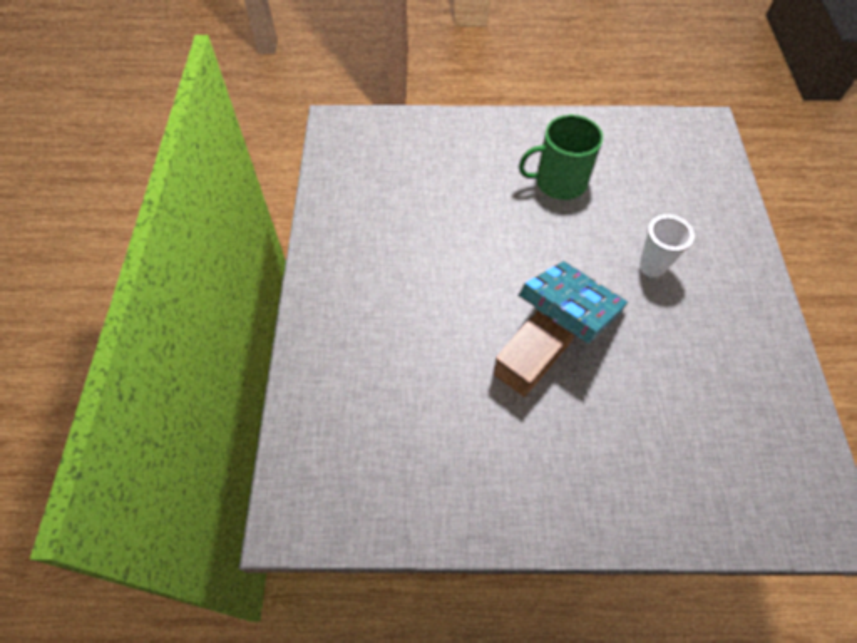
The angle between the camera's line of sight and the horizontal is 60 degrees.
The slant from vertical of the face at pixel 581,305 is 58 degrees.
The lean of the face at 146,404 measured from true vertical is 0 degrees.
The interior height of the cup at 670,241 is 72mm.
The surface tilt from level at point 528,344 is 0 degrees.
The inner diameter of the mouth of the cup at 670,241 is 50mm.
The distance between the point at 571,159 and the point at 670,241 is 179mm.
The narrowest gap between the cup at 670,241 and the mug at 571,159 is 130mm.
